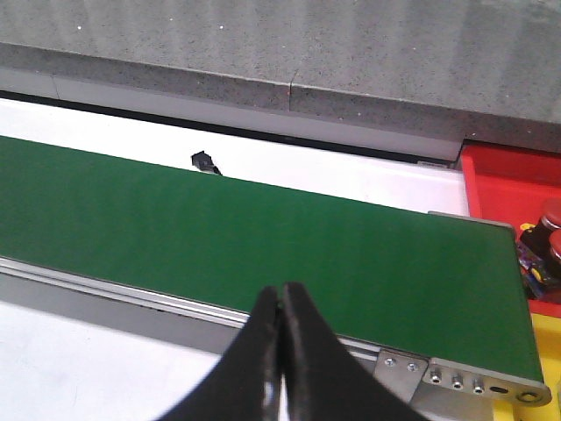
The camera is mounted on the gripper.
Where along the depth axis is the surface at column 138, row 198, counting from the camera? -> 0.411 meters
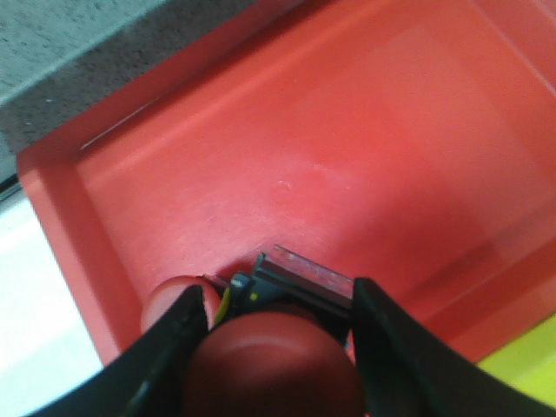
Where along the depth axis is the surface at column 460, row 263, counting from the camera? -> 0.246 meters
